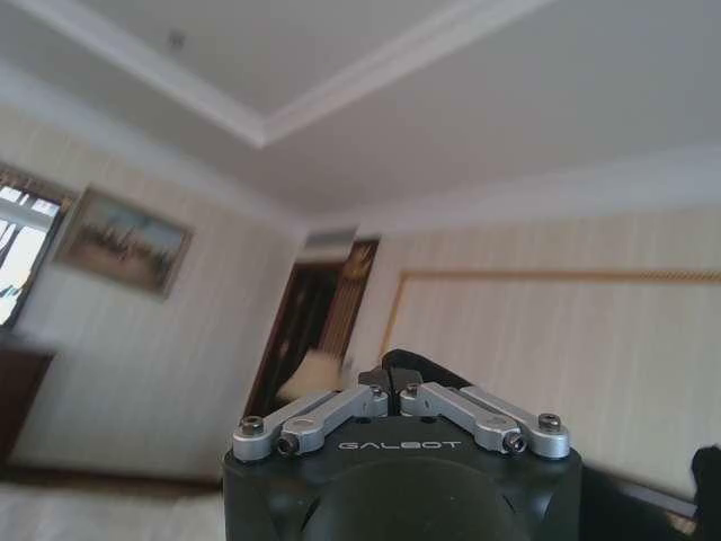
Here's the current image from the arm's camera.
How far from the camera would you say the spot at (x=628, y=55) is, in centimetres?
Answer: 147.2
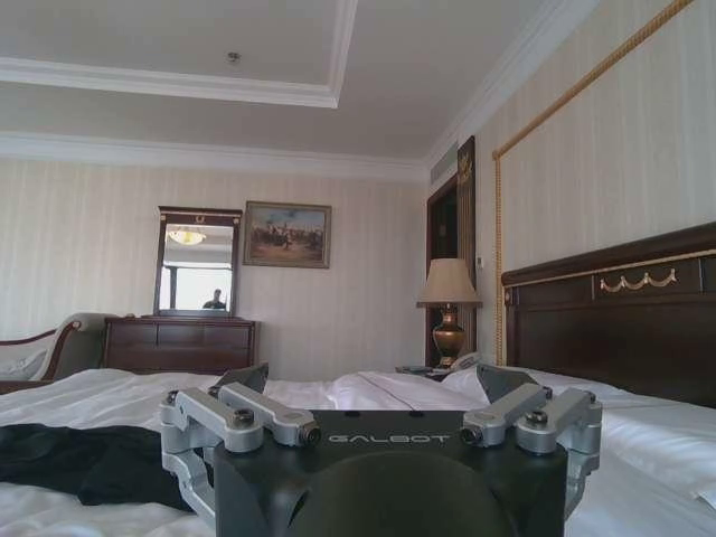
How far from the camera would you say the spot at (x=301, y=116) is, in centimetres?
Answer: 348.7
